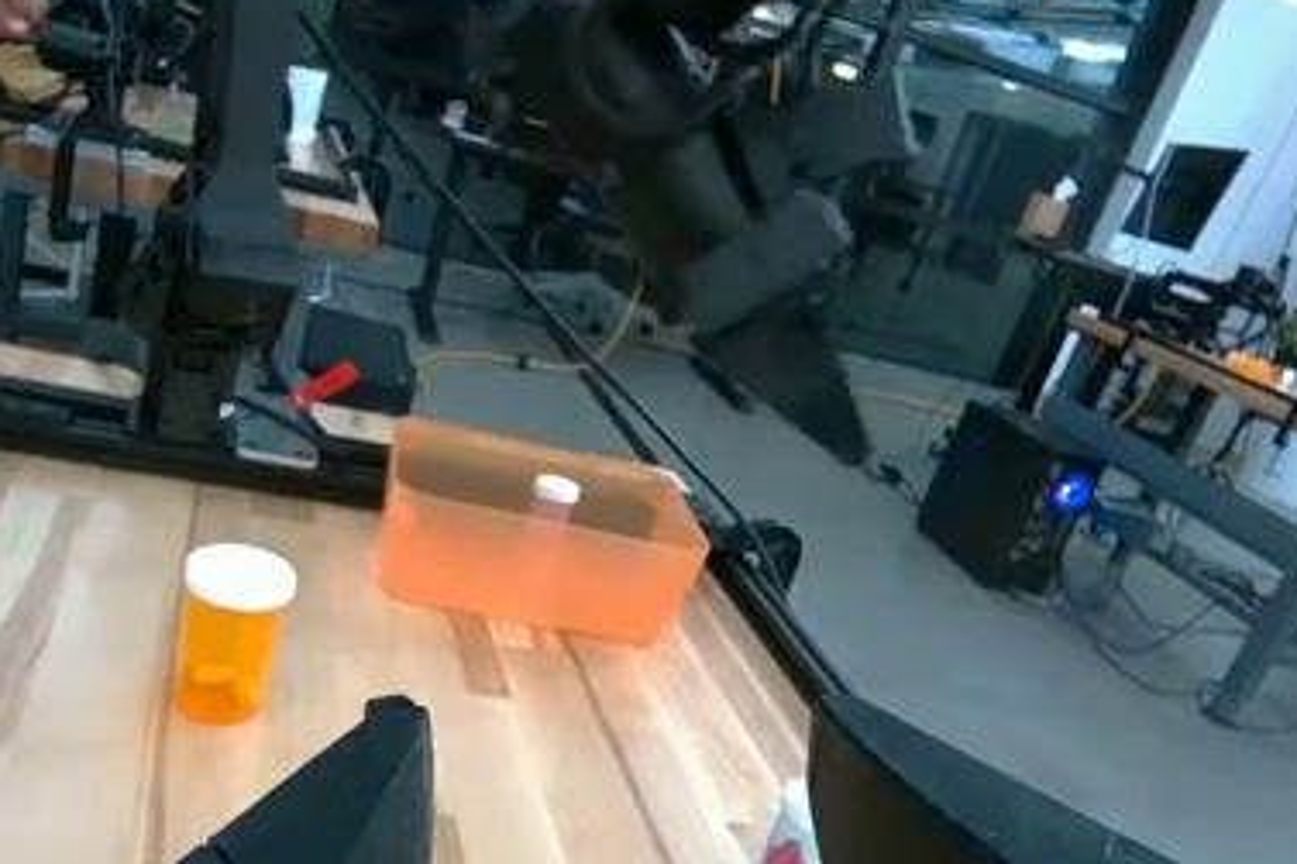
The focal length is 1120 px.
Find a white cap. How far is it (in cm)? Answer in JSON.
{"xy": [239, 576], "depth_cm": 46.5}
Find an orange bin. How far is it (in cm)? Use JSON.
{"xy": [590, 573], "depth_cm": 61.4}
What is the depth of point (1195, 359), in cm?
320.6
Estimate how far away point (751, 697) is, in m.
0.63
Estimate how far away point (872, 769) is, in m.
0.09
